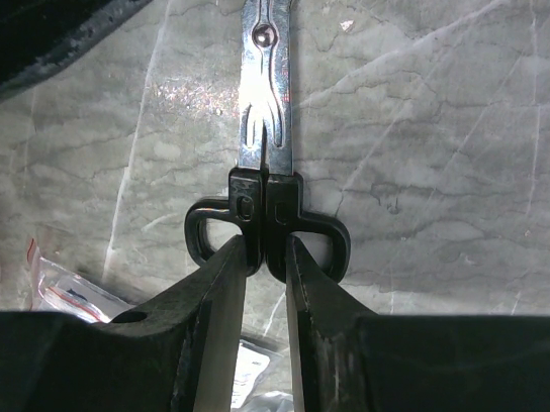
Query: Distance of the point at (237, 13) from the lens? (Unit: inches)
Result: Roughly 4.5 in.
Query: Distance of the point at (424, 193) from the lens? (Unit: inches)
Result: Roughly 5.1 in.
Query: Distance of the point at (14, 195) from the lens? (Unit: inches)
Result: Roughly 6.7 in.
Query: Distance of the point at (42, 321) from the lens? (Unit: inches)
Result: Roughly 1.4 in.
